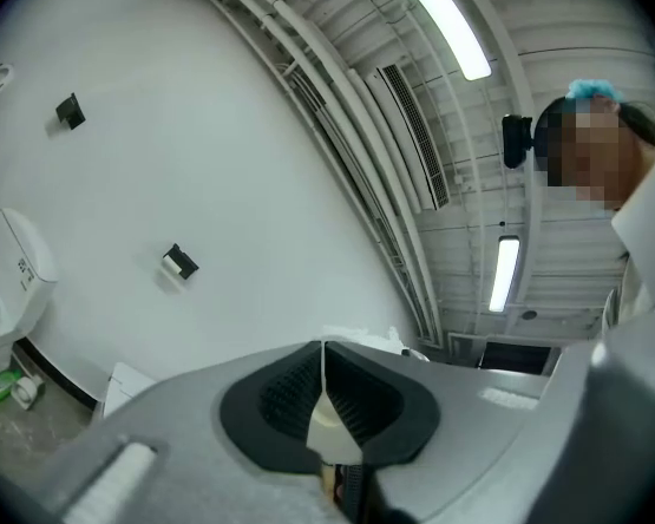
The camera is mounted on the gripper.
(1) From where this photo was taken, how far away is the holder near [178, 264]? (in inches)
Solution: 31.4 inches from the camera.
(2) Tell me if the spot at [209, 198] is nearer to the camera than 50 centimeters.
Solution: no
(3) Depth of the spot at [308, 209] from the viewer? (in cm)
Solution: It's 153.5 centimeters away.
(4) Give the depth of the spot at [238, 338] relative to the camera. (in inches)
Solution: It's roughly 42.5 inches from the lens.
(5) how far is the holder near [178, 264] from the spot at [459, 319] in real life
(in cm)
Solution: Looks like 429.7 centimeters.
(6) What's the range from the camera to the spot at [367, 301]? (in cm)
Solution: Estimated at 217.1 centimeters.
